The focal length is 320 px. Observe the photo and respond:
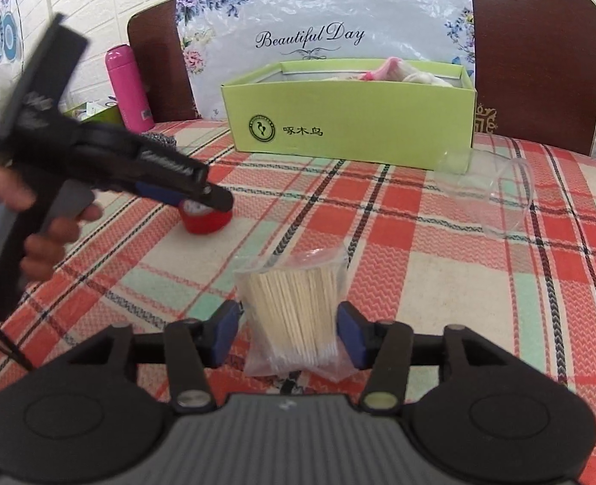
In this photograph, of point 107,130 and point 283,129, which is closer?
point 107,130

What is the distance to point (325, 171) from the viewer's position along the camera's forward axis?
321 millimetres

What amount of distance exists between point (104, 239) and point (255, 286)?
22.4 centimetres

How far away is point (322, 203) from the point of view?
276 millimetres

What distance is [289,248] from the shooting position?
0.237 metres

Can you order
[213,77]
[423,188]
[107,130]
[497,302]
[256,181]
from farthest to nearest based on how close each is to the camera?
[213,77] > [256,181] > [423,188] > [497,302] > [107,130]

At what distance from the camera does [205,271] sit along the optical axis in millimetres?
229

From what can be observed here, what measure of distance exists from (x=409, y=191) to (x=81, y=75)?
900 mm

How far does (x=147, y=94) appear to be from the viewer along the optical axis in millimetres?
586

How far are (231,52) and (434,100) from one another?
36.3cm

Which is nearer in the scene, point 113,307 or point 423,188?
point 113,307

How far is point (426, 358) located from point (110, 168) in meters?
0.168

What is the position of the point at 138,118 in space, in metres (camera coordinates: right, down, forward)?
(-0.328, -0.253, 0.562)

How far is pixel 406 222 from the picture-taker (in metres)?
0.246

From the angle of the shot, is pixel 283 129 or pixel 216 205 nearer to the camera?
pixel 216 205

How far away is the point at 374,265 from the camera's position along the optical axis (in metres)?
0.214

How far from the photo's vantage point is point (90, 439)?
0.125 ft

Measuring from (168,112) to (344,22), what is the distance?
410 mm

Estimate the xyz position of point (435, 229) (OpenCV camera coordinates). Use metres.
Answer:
(0.109, -0.010, 0.237)

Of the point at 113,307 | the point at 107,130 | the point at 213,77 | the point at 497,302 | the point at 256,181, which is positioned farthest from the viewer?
the point at 213,77

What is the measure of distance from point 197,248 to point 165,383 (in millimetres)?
121

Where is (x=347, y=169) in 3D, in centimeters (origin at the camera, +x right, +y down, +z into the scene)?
(5.1, -7.5, 32.0)

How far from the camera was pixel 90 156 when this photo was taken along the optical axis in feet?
0.432
